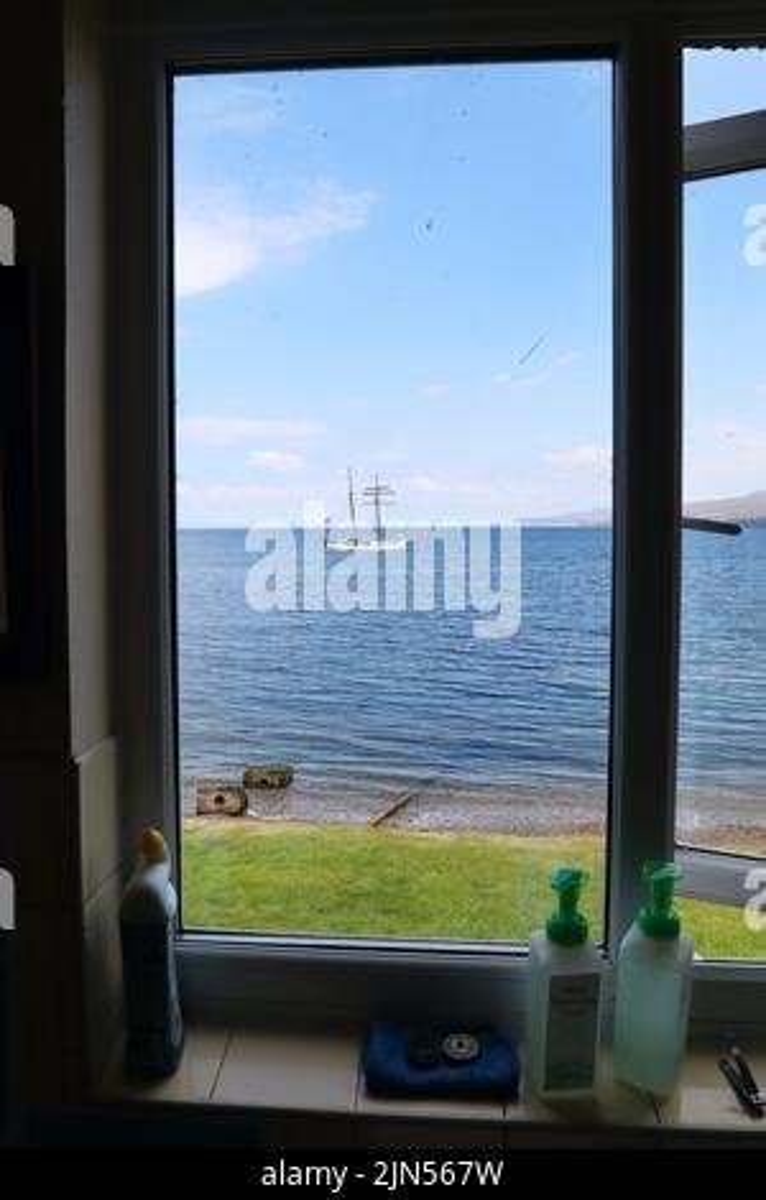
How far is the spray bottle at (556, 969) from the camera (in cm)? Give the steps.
Edges: (567, 865), (558, 1100)
Actual size ≈ 28.4 cm
Apparent size = √((567 - 558)² + (1100 - 865)²) = 235 px
Focal length ≈ 880 px
Depth = focal length × actual size / apparent size = 880 × 28.4 / 235 = 106.3 cm
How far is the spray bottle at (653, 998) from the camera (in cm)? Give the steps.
Edges: (662, 862), (644, 1097)
Actual size ≈ 28.6 cm
Apparent size = √((662 - 644)² + (1097 - 862)²) = 236 px
Depth = focal length × actual size / apparent size = 880 × 28.6 / 236 = 106.6 cm
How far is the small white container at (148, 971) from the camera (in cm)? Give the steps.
Edges: (145, 829), (154, 1083)
Actual size ≈ 31.1 cm
Apparent size = √((154 - 145)² + (1083 - 829)²) = 254 px
Depth = focal length × actual size / apparent size = 880 × 31.1 / 254 = 107.7 cm
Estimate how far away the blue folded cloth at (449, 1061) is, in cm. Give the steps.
Edges: (360, 1058), (519, 1065)
Actual size ≈ 19.5 cm
Apparent size = √((519 - 360)² + (1065 - 1058)²) = 159 px
Depth = focal length × actual size / apparent size = 880 × 19.5 / 159 = 107.9 cm
